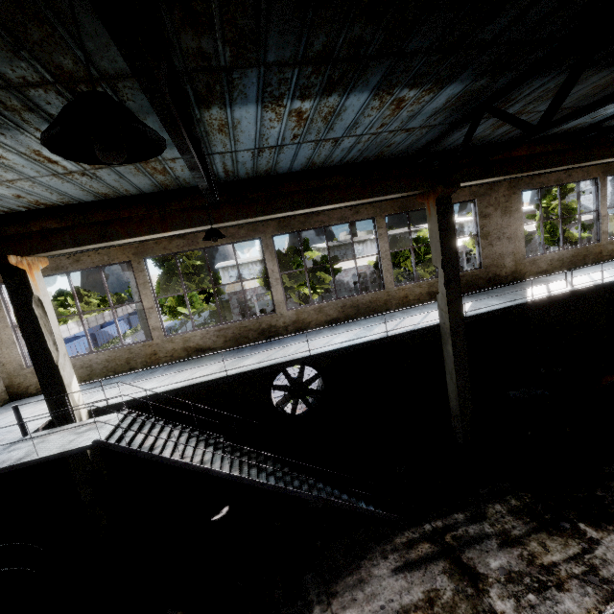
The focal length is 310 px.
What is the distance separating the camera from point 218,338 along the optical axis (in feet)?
34.0

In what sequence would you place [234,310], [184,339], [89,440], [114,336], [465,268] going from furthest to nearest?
[114,336], [465,268], [234,310], [184,339], [89,440]

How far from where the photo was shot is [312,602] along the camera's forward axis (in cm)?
611

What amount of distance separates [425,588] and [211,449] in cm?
510

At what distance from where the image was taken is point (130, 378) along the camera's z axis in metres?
9.48

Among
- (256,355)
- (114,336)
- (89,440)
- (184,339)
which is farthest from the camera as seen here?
(114,336)

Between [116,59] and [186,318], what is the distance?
2308 cm

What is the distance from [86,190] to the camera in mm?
8258

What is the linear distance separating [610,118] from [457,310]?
971cm

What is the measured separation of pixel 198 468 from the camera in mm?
6199

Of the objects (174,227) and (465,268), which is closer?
(174,227)

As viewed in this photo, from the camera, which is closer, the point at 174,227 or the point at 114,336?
the point at 174,227

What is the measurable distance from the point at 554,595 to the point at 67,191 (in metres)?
13.7

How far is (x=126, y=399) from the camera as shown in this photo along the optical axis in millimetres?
7730

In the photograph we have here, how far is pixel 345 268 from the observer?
3316cm

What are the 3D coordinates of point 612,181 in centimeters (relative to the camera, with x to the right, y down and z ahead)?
(5288, -2167, 5312)

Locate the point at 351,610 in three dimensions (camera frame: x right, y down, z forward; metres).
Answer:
(0.85, 5.80, 5.86)

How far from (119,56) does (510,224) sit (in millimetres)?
13087

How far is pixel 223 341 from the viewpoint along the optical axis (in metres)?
10.4

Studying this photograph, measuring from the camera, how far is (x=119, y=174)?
7.61 m

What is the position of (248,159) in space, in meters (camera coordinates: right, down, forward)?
(-1.58, -4.00, 8.34)

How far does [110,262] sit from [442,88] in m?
9.94

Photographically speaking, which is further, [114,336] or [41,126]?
[114,336]
